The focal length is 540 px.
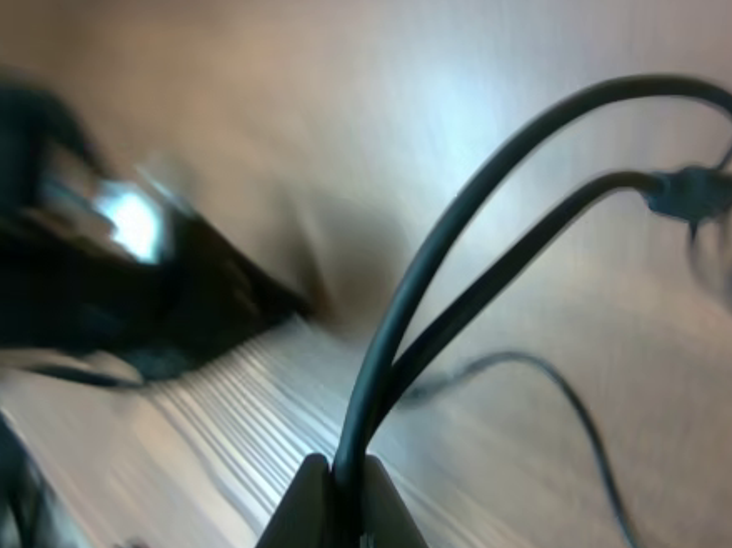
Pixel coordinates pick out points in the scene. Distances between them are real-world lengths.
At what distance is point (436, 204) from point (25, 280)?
0.728ft

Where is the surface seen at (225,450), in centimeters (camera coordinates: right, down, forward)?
(-11.2, 14.1, 42.4)

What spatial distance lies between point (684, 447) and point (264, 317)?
228mm

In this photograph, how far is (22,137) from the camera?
0.768 ft

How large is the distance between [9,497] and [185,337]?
2.513 metres

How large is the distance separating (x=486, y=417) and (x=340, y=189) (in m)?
0.180

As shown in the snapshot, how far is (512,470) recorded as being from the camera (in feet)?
0.942

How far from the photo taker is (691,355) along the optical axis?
24.5 cm

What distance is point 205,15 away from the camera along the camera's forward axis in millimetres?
498

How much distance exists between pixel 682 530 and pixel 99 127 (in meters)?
0.639

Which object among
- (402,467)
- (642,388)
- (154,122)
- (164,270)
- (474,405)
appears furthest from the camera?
(154,122)

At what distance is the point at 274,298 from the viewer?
34.6cm

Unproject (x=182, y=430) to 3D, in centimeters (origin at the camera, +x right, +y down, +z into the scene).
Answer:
(-15.9, 13.6, 45.8)

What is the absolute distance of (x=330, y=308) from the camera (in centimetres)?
37.3

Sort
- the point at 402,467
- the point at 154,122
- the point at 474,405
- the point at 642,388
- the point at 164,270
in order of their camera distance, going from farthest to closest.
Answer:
the point at 154,122, the point at 402,467, the point at 474,405, the point at 164,270, the point at 642,388

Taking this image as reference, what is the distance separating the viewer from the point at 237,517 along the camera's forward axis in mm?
408

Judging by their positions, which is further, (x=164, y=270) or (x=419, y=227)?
(x=419, y=227)

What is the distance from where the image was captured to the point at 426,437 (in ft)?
1.047

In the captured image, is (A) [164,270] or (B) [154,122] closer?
(A) [164,270]

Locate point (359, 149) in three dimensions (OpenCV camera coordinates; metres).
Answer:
(-0.005, -0.085, 0.372)

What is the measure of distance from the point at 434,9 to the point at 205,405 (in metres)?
0.343

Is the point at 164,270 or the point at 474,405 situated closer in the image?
the point at 164,270

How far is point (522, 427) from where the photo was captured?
28.6 centimetres
